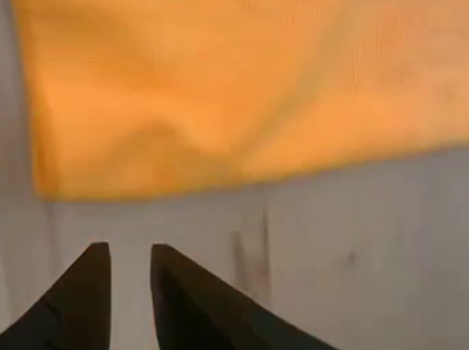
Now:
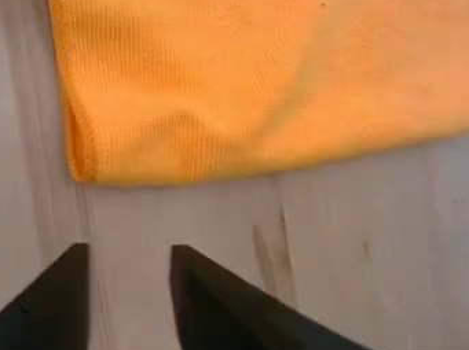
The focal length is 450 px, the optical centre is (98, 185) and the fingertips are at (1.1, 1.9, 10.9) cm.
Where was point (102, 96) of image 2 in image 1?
[70, 102]
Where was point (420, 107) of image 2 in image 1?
[441, 111]
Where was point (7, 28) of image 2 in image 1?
out of view
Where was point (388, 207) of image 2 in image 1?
[384, 216]
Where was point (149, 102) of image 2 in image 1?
[123, 109]
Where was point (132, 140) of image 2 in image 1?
[103, 149]
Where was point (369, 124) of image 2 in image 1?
[379, 129]
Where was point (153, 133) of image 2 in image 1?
[127, 142]
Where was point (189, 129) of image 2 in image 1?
[167, 139]
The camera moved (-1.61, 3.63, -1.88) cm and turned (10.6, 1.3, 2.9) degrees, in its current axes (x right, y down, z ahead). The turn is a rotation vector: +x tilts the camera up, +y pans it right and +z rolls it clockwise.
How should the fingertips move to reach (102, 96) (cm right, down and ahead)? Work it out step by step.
Match in image 1: (70, 102)
Lens distortion: small
Without the rotation = (70, 102) rotated by (-10.6, -1.3, -2.9) degrees = (58, 188)
Parallax in y = 188 - 96 = 92 px
Pixels from centre = 188 - 185 = 3 px
Depth = (focal length * move down - pixels from centre * move ahead) / parallax = (450 * 3.63 - 3 * (-1.88)) / 92 = (1633.5 - (-5.64)) / 92 = 1639.14 / 92 = 17.8 cm
Right of the camera = (x - centre x) * depth / focal length = (102 - 98) * 17.8 / 450 = 0.2 cm
Down from the camera = (y - centre y) * depth / focal length = (96 - 185) * 17.8 / 450 = -3.5 cm
From the fingertips = (right, down, depth) - fingertips = (0.2, -3.5, 17.8) - (1.1, 1.9, 10.9) = (-0.9, -5.4, 6.9) cm
Between the fingers? no
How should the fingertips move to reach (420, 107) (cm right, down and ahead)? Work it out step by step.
Match in image 1: (441, 111)
Lens distortion: small
Without the rotation = (441, 111) rotated by (-10.6, -1.3, -2.9) degrees = (418, 179)
Parallax in y = 179 - 107 = 72 px
Pixels from centre = 179 - 185 = -6 px
Depth = (focal length * move down - pixels from centre * move ahead) / parallax = (450 * 3.63 - (-6) * (-1.88)) / 72 = (1633.5 - 11.28) / 72 = 1622.22 / 72 = 22.5 cm
Right of the camera: about 16.3 cm
Down from the camera: about -3.9 cm
From the fingertips = (right, down, depth) - fingertips = (16.3, -3.9, 22.5) - (1.1, 1.9, 10.9) = (15.2, -5.8, 11.6) cm
Between the fingers? no
